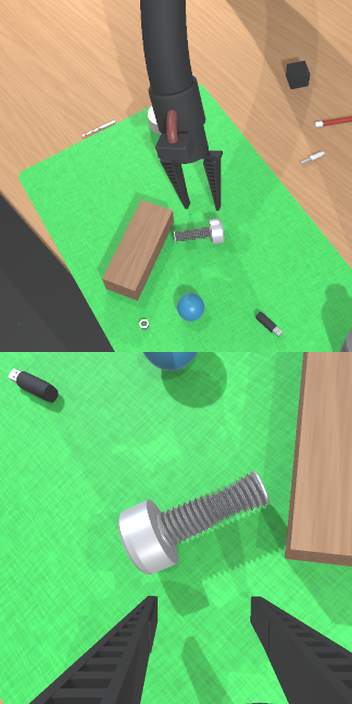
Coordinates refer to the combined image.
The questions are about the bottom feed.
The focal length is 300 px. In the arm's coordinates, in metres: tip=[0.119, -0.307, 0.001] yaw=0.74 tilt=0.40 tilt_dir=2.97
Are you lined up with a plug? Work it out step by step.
Plug: at (34, 385)
Where the gripper would land: (210, 607)
Offset right in the picture ≈ -0.125 m
Offset up in the picture ≈ 0.154 m
Picture right, in the arm's axes = (cos(yaw), sin(yaw)) = (cos(0.74), sin(0.74)) = (0.738, 0.674)
Picture up, in the arm's axes = (-sin(yaw), cos(yaw)) = (-0.674, 0.738)
Move = offset right · picture right + offset up · picture up = -0.125 · (0.738, 0.674) + 0.154 · (-0.674, 0.738) = (-0.196, 0.029) m
New position = tip + move = (0.119, -0.307) + (-0.196, 0.029) = (-0.077, -0.278) m
Length of the move = √((-0.196)² + 0.029²) = 0.198 m
Lined up (within 0.02 m)? 0.198 ≥ 0.02, so no
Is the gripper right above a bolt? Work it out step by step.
Bolt: at (163, 531)
Where the gripper would land: (210, 607)
Offset right in the picture ≈ -0.019 m
Offset up in the picture ≈ 0.039 m
Picture right, in the arm's axes = (cos(yaw), sin(yaw)) = (cos(0.74), sin(0.74)) = (0.738, 0.674)
Picture up, in the arm's axes = (-sin(yaw), cos(yaw)) = (-0.674, 0.738)
Move = offset right · picture right + offset up · picture up = -0.019 · (0.738, 0.674) + 0.039 · (-0.674, 0.738) = (-0.040, 0.016) m
New position = tip + move = (0.119, -0.307) + (-0.040, 0.016) = (0.079, -0.291) m
Length of the move = √((-0.040)² + 0.016²) = 0.043 m
Lined up (within 0.02 m)? 0.043 ≥ 0.02, so no
